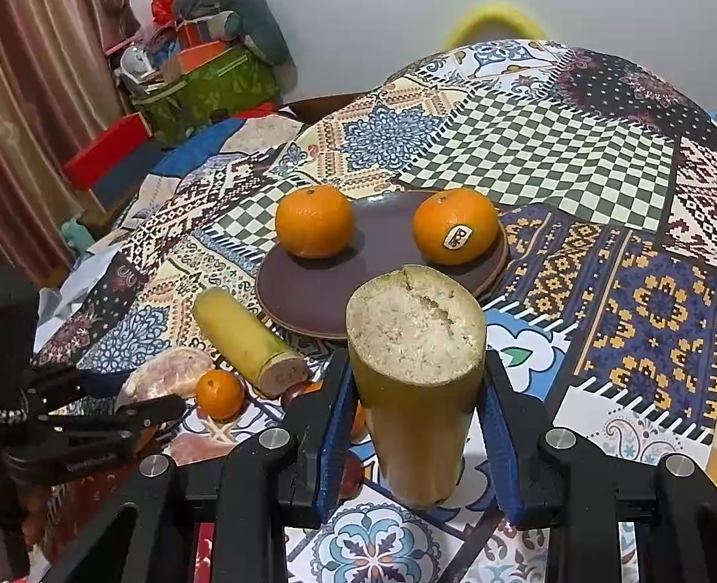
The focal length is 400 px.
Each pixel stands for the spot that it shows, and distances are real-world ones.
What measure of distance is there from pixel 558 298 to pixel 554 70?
15.55 inches

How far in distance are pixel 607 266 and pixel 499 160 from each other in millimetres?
188

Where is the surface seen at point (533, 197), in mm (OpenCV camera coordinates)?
(153, -82, 326)

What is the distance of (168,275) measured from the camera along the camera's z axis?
362 millimetres

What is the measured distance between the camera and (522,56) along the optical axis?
1.564 ft

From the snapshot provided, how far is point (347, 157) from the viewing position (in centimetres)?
45.8

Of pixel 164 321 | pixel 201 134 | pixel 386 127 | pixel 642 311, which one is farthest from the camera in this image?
pixel 201 134

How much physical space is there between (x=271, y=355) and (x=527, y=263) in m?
0.18

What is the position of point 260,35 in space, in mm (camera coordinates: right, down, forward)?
(-436, -1028, 1390)

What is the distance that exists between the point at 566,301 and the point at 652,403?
0.09 metres

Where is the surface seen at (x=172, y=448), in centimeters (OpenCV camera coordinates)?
(-12.5, 10.4, 23.6)

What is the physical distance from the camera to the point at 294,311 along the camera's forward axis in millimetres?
285

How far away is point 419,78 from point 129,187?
0.93m

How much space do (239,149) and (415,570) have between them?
40.02 inches

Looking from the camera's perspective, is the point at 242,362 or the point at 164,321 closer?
the point at 242,362

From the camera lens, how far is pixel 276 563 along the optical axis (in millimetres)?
53

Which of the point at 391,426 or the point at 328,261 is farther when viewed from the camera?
the point at 328,261

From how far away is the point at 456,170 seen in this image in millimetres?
387

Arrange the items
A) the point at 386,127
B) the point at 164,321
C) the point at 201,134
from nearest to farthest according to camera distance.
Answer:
the point at 164,321, the point at 386,127, the point at 201,134

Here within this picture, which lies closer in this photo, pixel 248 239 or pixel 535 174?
pixel 535 174

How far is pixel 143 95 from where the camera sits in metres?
1.46

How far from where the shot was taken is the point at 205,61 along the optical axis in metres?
1.34

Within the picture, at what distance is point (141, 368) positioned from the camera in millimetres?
273
